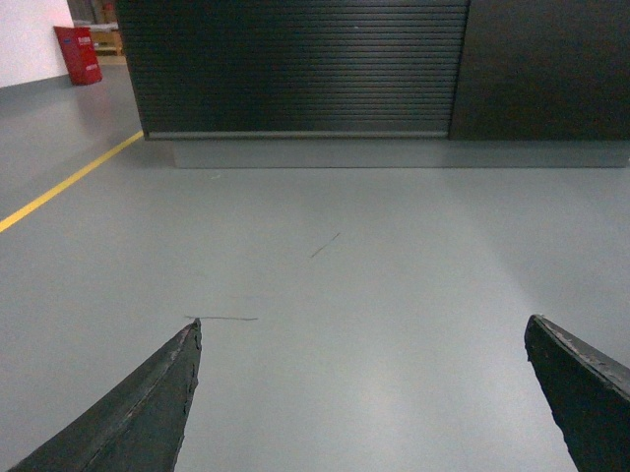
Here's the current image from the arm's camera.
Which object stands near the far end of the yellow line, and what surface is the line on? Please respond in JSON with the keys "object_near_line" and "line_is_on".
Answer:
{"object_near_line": "red box-like object", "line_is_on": "grey floor"}
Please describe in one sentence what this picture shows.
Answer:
The picture shows a smooth grey floor with a few dark scuff marks, a dark ribbed panel at the top, a yellow line and a red object at the left, and two dark gripper fingers at the lower edges.
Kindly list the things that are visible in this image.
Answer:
Visible are a grey floor with dark marks, a yellow line, a dark ribbed panel, a red box-like object and two dark gripper fingers.
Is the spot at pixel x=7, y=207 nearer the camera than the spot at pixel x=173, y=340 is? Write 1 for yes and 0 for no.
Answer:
0
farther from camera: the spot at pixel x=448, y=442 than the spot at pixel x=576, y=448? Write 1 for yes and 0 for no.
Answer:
1
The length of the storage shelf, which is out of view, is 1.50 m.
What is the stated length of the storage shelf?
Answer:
The stated length of the storage shelf is 1.50 m.
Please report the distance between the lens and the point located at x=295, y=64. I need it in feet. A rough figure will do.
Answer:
5
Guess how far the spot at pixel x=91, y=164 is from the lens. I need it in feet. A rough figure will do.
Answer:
6
